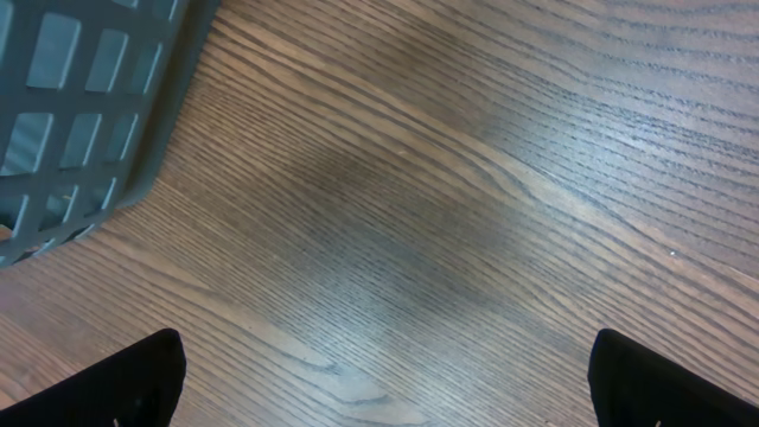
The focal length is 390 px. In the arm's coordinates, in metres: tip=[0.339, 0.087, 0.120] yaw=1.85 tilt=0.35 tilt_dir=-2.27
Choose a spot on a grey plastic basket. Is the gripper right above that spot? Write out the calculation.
Grey plastic basket: at (99, 55)
Spot straight below the gripper: (425, 237)
Gap right in the picture ≈ -0.133 m
Gap up in the picture ≈ 0.088 m
Picture right, in the arm's axes = (cos(yaw), sin(yaw)) = (cos(1.85), sin(1.85)) = (-0.276, 0.961)
Picture up, in the arm's axes = (-sin(yaw), cos(yaw)) = (-0.961, -0.276)
Move = gap right · picture right + gap up · picture up = -0.133 · (-0.276, 0.961) + 0.088 · (-0.961, -0.276) = (-0.048, -0.152) m
Goal = tip + move = (0.339, 0.087) + (-0.048, -0.152) = (0.291, -0.065) m
Length of the move = √((-0.048)² + (-0.152)²) = 0.159 m
Lined up (within 0.02 m)? 0.159 ≥ 0.02, so no
